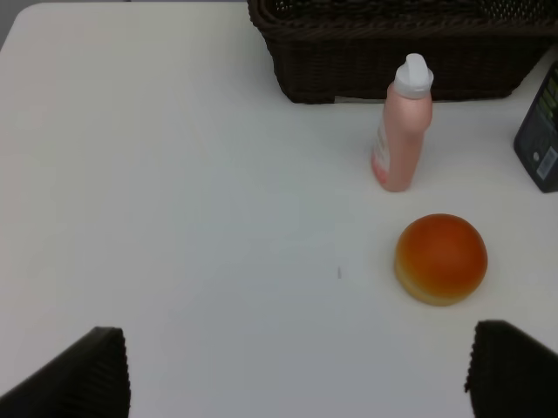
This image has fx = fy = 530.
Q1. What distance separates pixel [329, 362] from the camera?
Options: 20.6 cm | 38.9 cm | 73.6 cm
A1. 38.9 cm

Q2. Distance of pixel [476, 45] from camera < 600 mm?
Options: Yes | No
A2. Yes

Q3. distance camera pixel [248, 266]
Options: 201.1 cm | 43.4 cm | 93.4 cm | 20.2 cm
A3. 43.4 cm

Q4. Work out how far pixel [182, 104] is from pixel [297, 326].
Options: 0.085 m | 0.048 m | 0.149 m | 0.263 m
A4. 0.263 m

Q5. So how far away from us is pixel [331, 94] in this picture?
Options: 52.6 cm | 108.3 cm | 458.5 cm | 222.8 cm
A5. 52.6 cm

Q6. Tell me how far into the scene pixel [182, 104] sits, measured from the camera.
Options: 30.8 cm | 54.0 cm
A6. 54.0 cm

